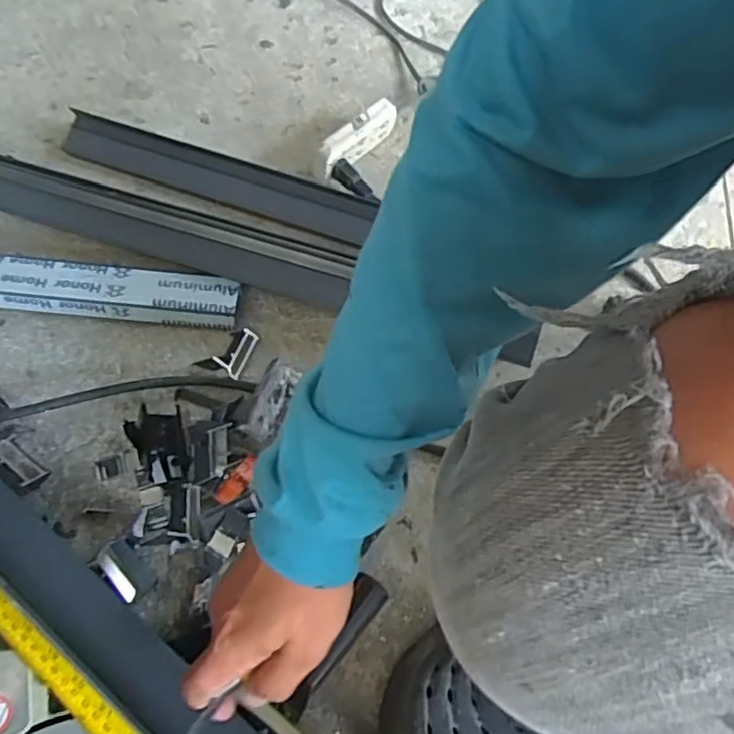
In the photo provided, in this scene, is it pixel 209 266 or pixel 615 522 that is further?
pixel 209 266

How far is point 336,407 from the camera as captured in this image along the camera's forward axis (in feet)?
1.064

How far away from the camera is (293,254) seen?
66.4cm

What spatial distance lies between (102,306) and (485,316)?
478mm

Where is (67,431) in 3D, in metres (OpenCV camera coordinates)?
(-0.280, 0.060, 0.627)

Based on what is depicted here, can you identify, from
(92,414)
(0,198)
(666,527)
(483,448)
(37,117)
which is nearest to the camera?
(666,527)

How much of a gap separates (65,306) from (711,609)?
2.145ft

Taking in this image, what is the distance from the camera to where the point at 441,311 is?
11.20 inches

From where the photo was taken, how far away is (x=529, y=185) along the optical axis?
26.3 cm

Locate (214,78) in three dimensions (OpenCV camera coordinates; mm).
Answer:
(-196, -369, 859)

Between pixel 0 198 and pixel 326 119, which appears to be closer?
pixel 0 198

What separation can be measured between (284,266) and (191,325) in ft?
0.369

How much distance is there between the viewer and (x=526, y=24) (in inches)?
9.21

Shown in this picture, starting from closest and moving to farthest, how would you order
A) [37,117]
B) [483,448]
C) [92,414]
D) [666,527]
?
[666,527] → [483,448] → [92,414] → [37,117]

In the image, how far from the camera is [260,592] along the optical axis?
348 millimetres

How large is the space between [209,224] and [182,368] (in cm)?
15.0

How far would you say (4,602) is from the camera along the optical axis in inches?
17.11

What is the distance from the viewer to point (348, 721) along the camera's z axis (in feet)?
1.720

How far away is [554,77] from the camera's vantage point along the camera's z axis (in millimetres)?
236

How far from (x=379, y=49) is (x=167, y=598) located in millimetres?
725

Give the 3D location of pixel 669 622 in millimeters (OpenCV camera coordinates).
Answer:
(57, 48, 125)

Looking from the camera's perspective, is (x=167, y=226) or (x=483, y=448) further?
(x=167, y=226)

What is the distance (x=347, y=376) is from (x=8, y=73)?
80.3 centimetres
